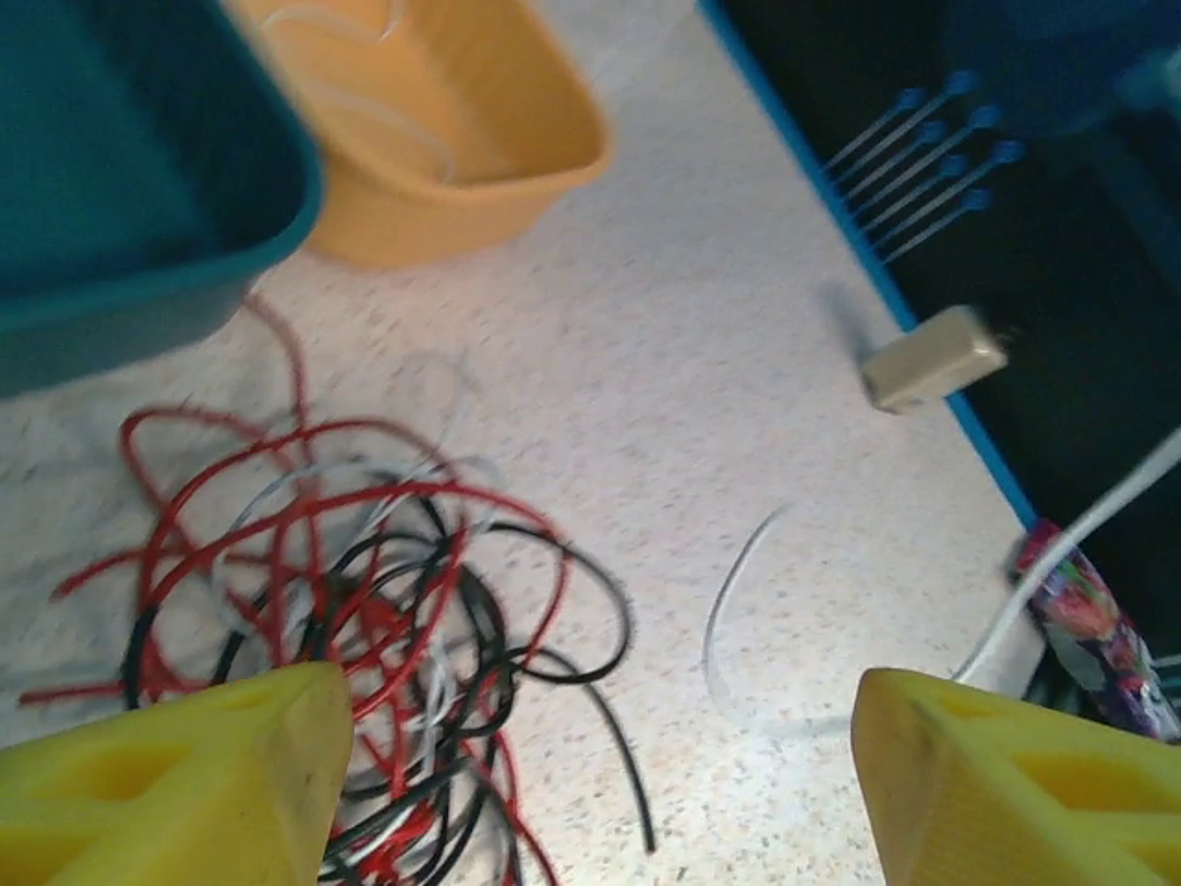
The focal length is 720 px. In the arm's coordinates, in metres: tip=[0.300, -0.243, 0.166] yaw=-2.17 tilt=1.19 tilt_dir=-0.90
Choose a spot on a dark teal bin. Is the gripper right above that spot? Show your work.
Dark teal bin: at (161, 170)
Where the gripper would land: (267, 822)
Error right in the picture ≈ -0.095 m
Error up in the picture ≈ 0.198 m
Picture right, in the arm's axes = (cos(yaw), sin(yaw)) = (cos(-2.17), sin(-2.17)) = (-0.564, -0.826)
Picture up, in the arm's axes = (-sin(yaw), cos(yaw)) = (0.826, -0.564)
Move = error right × picture right + error up × picture up = -0.095 × (-0.564, -0.826) + 0.198 × (0.826, -0.564) = (0.217, -0.033) m
New position = tip + move = (0.300, -0.243) + (0.217, -0.033) = (0.517, -0.276) m
Length of the move = √(0.217² + (-0.033)²) = 0.219 m
Lined up (within 0.02 m)? 0.219 ≥ 0.02, so no
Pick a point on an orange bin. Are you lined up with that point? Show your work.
Orange bin: at (456, 120)
Where the gripper would land: (267, 822)
Error right in the picture ≈ 0.004 m
Error up in the picture ≈ 0.325 m
Picture right, in the arm's axes = (cos(yaw), sin(yaw)) = (cos(-2.17), sin(-2.17)) = (-0.564, -0.826)
Picture up, in the arm's axes = (-sin(yaw), cos(yaw)) = (0.826, -0.564)
Move = error right × picture right + error up × picture up = 0.004 × (-0.564, -0.826) + 0.325 × (0.826, -0.564) = (0.266, -0.187) m
New position = tip + move = (0.300, -0.243) + (0.266, -0.187) = (0.566, -0.430) m
Length of the move = √(0.266² + (-0.187)²) = 0.325 m
Lined up (within 0.02 m)? 0.325 ≥ 0.02, so no
